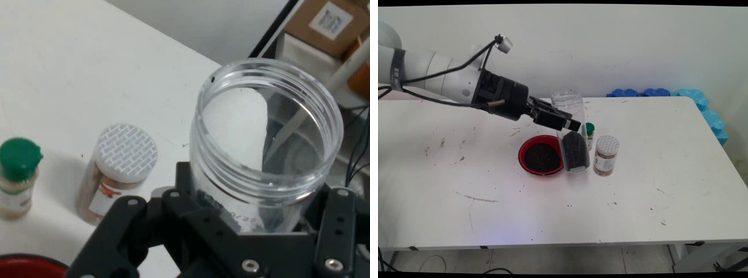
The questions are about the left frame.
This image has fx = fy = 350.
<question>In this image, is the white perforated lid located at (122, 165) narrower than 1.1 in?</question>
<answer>No</answer>
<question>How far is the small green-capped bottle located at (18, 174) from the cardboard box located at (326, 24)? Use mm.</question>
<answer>1082 mm</answer>
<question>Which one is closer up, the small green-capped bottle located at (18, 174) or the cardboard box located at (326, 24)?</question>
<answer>The small green-capped bottle</answer>
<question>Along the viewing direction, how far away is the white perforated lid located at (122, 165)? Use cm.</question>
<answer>34.3 cm</answer>
